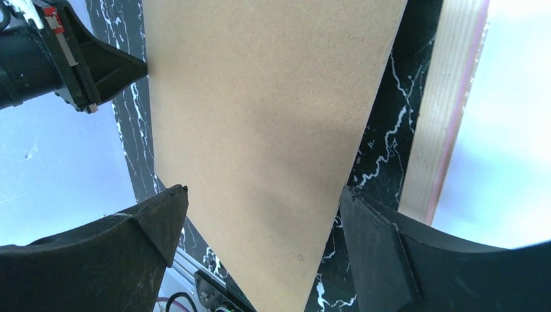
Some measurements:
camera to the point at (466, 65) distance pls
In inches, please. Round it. Looks like 5 inches.
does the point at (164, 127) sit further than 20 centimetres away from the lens yes
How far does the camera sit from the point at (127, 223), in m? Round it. About 0.09 metres.
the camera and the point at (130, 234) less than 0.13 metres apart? yes
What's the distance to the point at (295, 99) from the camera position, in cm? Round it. It's 20 centimetres away.
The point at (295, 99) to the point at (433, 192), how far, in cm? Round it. ~11 centimetres
